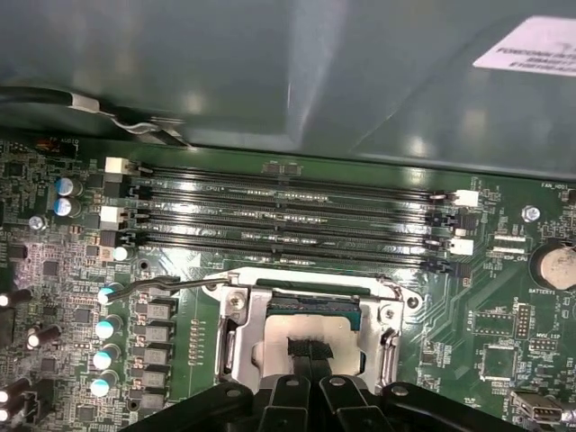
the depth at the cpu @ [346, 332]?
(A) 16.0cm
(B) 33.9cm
(A)
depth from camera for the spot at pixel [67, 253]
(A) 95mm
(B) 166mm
(B)
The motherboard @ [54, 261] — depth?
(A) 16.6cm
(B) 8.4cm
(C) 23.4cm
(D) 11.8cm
(A)
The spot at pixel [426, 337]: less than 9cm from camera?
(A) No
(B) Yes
(A)
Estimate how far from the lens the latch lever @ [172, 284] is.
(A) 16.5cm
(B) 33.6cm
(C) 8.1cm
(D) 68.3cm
(A)
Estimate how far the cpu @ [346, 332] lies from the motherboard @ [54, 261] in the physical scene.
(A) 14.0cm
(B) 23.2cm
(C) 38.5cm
(A)
